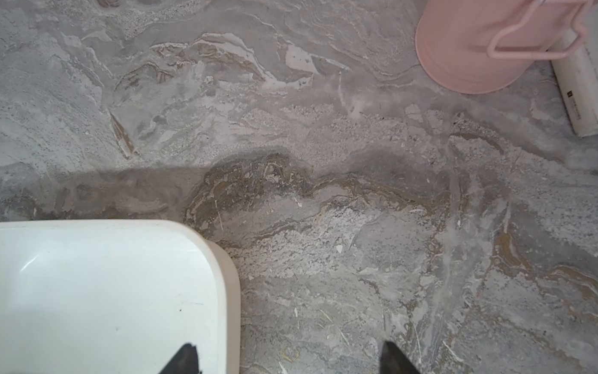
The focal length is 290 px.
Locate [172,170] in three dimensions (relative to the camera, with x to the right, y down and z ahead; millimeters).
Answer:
(-120, -14, 270)

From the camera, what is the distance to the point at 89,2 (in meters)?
0.328

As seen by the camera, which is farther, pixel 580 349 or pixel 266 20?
pixel 266 20

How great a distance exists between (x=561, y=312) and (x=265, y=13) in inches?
13.24

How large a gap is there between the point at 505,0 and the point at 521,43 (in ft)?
0.106

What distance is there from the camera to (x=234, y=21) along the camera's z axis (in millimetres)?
293

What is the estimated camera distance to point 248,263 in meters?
0.242

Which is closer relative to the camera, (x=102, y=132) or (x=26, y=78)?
(x=102, y=132)

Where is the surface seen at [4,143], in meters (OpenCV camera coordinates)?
(-0.322, -0.044, 0.307)

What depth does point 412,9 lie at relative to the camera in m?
0.266

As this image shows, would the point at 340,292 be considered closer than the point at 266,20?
Yes

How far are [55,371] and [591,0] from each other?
1.462 feet

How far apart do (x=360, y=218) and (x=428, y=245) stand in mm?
56

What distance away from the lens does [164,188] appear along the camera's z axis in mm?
268

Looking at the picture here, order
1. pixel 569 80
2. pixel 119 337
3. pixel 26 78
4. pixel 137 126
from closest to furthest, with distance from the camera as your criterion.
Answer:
pixel 569 80 < pixel 119 337 < pixel 137 126 < pixel 26 78

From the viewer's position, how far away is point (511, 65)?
206 millimetres

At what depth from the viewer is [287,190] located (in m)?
0.250

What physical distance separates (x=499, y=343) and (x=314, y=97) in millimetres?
228

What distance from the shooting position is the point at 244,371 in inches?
8.88

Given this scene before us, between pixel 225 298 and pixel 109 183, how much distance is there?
189 mm

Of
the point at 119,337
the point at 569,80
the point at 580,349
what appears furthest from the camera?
the point at 119,337

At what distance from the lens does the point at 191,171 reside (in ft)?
0.877

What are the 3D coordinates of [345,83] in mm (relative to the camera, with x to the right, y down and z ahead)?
(40, -86, 261)
